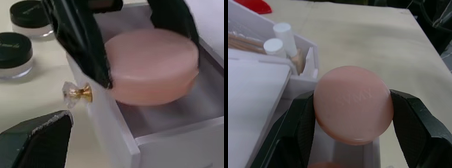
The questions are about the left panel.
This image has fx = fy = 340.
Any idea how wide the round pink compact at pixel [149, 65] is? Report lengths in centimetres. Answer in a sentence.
The real-world width of the round pink compact at pixel [149, 65] is close to 4.6 cm.
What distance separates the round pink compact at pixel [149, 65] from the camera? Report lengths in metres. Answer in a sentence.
Seen from the camera, the round pink compact at pixel [149, 65] lies at a depth of 0.171 m.
